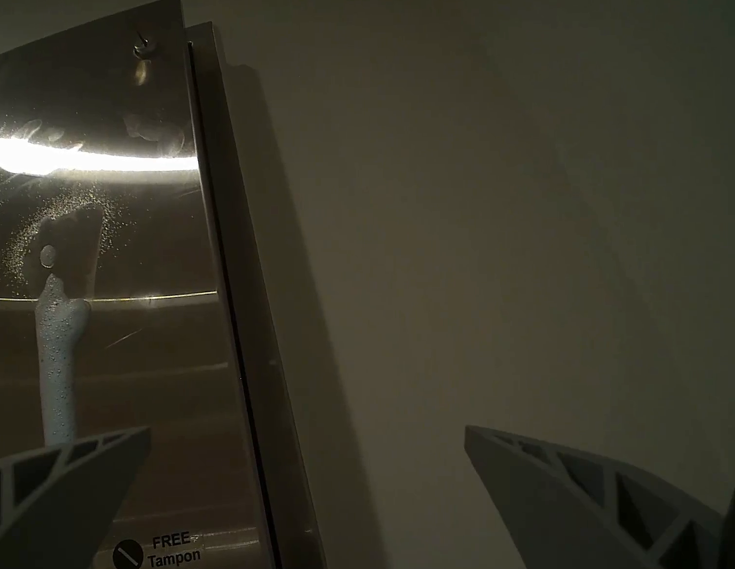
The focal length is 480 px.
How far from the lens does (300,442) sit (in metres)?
0.284

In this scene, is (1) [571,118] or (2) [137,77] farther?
(1) [571,118]

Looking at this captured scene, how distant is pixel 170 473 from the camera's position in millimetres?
220

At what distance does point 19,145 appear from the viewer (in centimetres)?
32.1

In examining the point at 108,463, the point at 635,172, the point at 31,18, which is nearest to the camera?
the point at 108,463

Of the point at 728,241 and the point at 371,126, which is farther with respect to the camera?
the point at 371,126

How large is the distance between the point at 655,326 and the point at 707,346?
0.040 metres

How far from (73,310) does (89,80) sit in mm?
211

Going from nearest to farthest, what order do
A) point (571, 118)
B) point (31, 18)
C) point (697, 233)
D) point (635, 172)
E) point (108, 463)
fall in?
point (108, 463) < point (697, 233) < point (635, 172) < point (571, 118) < point (31, 18)

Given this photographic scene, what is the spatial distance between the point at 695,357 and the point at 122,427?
1.187ft

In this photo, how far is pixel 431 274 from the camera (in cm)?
33.9

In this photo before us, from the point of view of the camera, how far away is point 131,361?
0.806 ft

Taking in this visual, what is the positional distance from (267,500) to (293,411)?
0.056 metres

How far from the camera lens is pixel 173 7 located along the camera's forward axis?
1.280ft

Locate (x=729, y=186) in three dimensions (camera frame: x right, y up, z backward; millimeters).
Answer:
(256, 70, -321)

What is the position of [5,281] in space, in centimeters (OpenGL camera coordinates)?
(-23.2, 0.3, -26.8)

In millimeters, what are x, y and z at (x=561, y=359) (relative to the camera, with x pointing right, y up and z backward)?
(127, -48, -312)

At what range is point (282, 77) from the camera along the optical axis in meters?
0.429

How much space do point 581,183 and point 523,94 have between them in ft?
0.332

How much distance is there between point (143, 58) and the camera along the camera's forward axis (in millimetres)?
359

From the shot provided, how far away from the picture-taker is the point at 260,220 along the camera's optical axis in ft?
1.169

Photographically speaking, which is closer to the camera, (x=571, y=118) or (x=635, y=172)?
(x=635, y=172)

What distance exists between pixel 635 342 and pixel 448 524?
17.4cm
